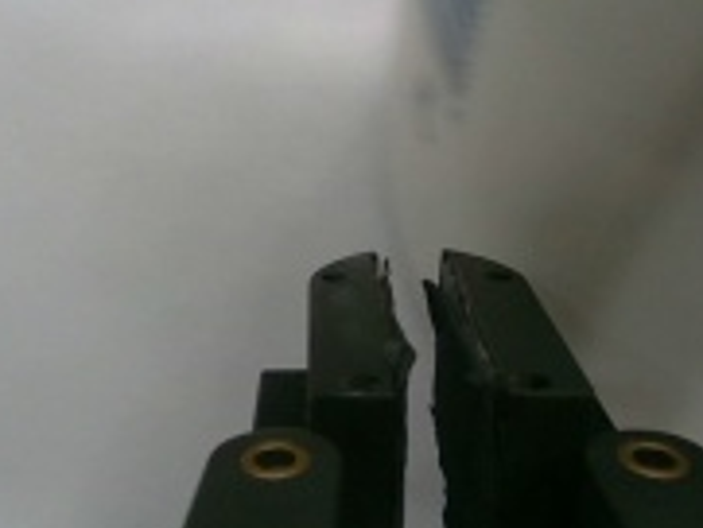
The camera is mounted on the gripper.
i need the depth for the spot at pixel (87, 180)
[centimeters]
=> Roughly 16.3 cm
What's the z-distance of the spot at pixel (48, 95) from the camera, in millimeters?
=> Roughly 173 mm
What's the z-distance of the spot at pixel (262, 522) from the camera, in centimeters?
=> Roughly 6.2 cm
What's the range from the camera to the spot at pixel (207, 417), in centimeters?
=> Roughly 13.9 cm
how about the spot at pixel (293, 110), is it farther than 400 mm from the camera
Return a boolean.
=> False
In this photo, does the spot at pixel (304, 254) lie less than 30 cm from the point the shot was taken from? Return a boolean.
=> True
